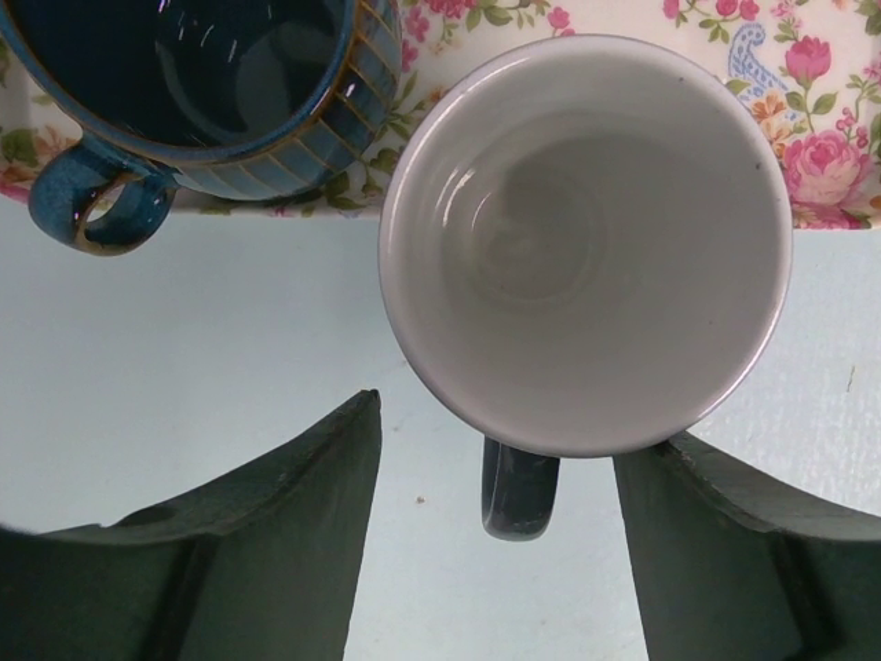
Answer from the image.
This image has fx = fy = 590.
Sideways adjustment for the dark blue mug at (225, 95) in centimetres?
left 8.4

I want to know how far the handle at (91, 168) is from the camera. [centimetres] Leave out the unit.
13.2

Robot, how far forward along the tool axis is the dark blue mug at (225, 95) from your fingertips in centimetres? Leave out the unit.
9.2

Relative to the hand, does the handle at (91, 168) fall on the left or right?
left

